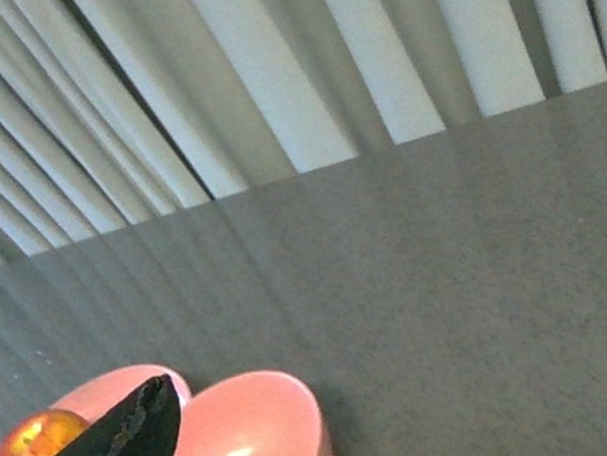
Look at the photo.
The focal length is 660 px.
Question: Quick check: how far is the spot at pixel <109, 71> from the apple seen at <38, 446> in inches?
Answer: about 16.3 inches

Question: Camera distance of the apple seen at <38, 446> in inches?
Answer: about 18.3 inches

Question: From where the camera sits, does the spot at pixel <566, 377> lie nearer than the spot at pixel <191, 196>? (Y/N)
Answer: Y

